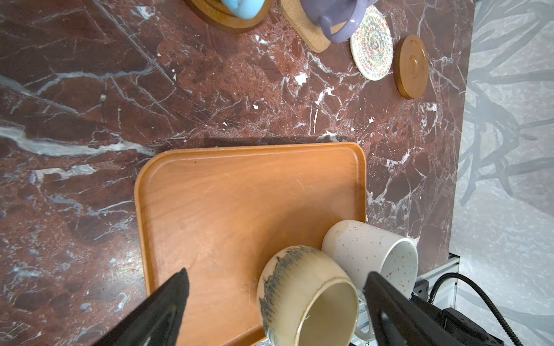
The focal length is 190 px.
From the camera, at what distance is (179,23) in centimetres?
18.5

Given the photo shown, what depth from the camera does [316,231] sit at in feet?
0.94

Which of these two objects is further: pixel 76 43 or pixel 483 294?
pixel 483 294

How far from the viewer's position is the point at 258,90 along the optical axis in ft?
0.75

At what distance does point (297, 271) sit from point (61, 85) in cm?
24.3

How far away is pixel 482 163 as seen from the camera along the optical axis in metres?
0.56

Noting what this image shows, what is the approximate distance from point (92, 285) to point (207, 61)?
21.8 centimetres

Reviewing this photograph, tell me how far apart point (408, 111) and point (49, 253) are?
1.769ft

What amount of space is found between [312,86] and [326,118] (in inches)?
1.86

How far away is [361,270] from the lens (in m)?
0.22

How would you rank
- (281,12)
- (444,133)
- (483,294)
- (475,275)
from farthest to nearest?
(475,275) → (444,133) → (483,294) → (281,12)

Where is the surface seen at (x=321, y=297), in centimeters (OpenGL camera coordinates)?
(5.4, -14.0, -23.2)

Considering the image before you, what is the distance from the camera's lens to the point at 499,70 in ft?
1.77

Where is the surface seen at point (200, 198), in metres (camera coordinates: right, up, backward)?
(-0.078, -0.025, -0.203)

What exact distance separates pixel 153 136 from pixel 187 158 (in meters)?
0.03

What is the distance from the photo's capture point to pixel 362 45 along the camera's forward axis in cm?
30.5

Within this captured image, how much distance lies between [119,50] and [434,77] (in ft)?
1.89

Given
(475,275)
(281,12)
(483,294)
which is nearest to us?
(281,12)

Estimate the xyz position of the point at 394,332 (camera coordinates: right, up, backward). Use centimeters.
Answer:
(4.8, -6.1, -7.9)

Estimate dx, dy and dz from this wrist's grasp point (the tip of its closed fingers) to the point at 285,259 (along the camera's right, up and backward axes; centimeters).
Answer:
(1.1, -3.6, -11.5)

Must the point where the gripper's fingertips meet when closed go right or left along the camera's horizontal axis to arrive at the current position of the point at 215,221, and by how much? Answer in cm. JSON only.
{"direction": "left", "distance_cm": 6.5}

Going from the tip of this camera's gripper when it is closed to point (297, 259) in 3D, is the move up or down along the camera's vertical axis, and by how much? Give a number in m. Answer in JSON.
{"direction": "down", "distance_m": 0.034}

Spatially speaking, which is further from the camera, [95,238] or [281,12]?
[281,12]

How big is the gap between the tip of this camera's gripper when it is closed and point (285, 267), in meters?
0.11

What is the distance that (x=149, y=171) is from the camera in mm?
176

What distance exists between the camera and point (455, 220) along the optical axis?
60.7 centimetres

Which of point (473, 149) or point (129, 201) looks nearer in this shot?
point (129, 201)
